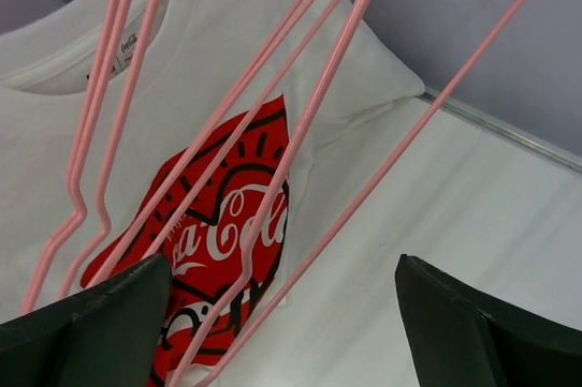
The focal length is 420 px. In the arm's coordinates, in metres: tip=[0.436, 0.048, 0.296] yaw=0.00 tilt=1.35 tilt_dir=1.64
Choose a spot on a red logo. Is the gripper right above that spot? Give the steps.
Red logo: at (230, 218)
Where the gripper would land: (372, 367)
Error right in the image ≈ -0.121 m
Error up in the image ≈ 0.137 m
Image right, in the arm's axes = (cos(yaw), sin(yaw)) = (cos(0.00), sin(0.00)) = (1.000, 0.000)
Image up, in the arm's axes = (-sin(yaw), cos(yaw)) = (0.000, 1.000)
Move = error right × image right + error up × image up = -0.121 × (1.000, 0.000) + 0.137 × (0.000, 1.000) = (-0.121, 0.137) m
Goal = tip + move = (0.436, 0.048) + (-0.121, 0.137) = (0.315, 0.185) m
Length of the move = √((-0.121)² + 0.137²) = 0.183 m
Lined up (within 0.02 m)? 0.183 ≥ 0.02, so no
